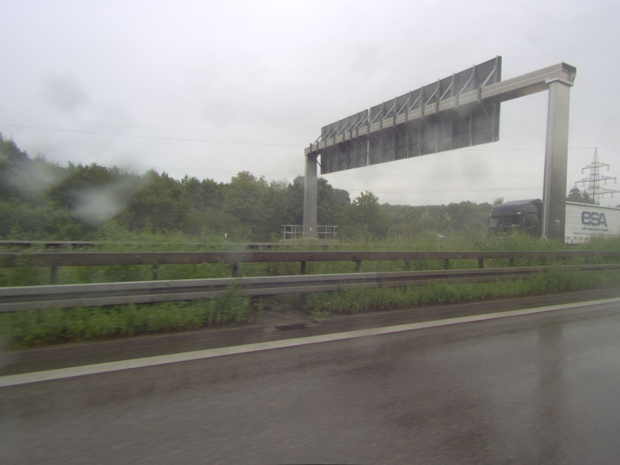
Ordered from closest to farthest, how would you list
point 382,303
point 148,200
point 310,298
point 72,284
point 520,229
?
point 72,284
point 310,298
point 382,303
point 520,229
point 148,200

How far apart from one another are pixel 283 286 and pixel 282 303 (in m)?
1.00

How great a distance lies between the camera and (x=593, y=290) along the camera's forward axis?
1141 cm

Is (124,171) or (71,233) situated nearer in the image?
(71,233)

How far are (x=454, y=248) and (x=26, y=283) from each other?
32.5 ft

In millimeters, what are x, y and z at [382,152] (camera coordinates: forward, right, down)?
(24821, 4736, -5013)

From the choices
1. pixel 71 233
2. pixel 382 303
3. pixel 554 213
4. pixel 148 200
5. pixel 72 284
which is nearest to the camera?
pixel 72 284

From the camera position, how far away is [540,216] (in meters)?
14.4

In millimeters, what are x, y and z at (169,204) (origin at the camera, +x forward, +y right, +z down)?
(48325, -17564, -3362)

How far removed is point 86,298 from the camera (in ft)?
17.6

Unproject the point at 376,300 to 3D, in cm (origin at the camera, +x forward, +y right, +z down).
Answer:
(753, 133, 130)

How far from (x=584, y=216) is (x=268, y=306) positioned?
30.3 metres

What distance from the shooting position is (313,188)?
105ft

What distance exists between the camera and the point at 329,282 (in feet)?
23.7

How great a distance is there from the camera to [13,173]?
3330 cm

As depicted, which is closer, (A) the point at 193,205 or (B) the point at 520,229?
(B) the point at 520,229

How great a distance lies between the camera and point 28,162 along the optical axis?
46.9 metres

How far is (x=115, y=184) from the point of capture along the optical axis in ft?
156

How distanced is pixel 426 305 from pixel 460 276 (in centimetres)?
154

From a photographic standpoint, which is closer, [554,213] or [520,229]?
[520,229]

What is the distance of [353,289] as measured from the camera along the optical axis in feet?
24.2

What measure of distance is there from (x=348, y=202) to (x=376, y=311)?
5370 centimetres

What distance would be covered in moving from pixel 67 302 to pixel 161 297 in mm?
1188
